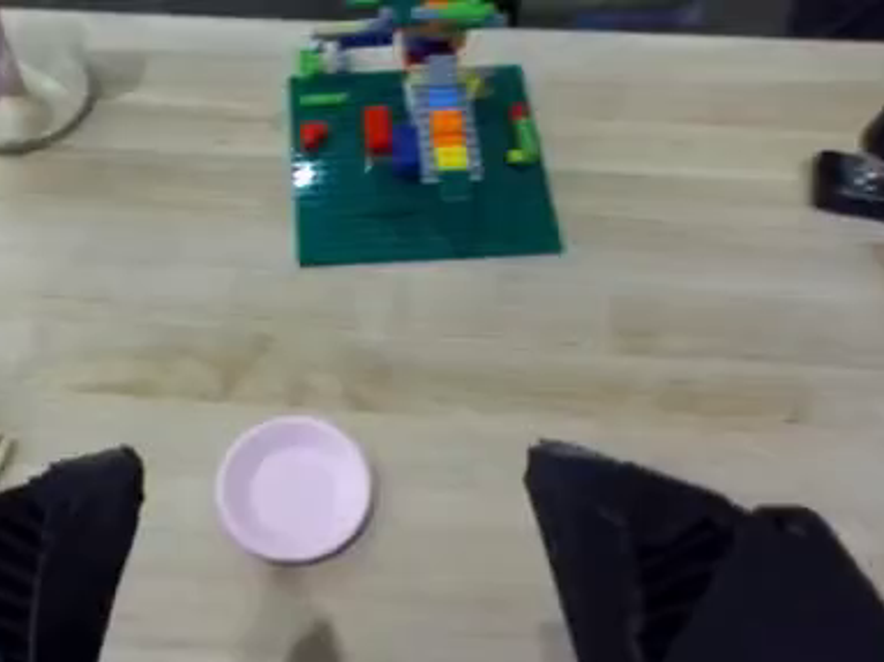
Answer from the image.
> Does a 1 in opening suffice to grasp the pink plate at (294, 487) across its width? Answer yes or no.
no
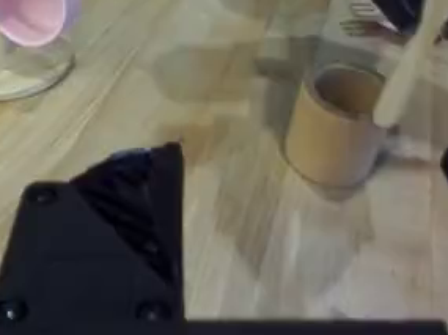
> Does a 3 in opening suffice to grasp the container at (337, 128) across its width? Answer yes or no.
yes
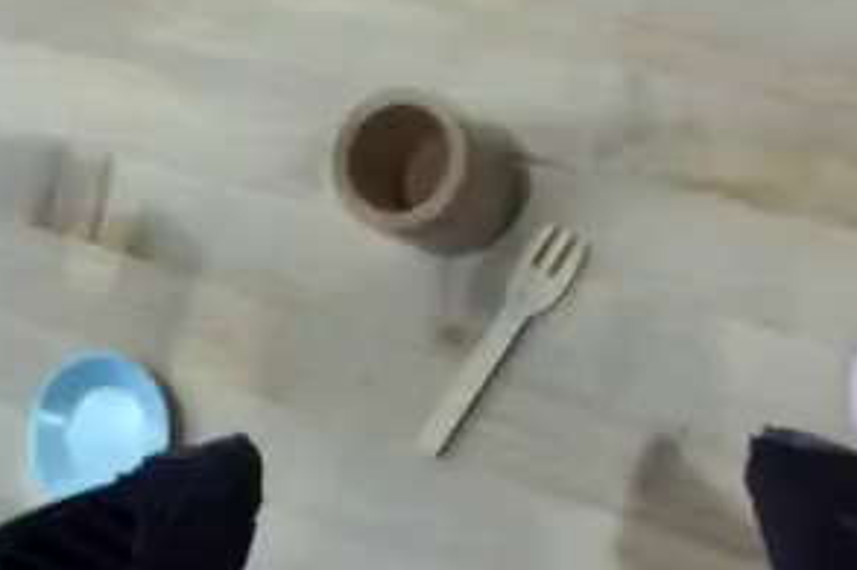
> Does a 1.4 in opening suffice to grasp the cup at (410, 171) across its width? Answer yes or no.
no
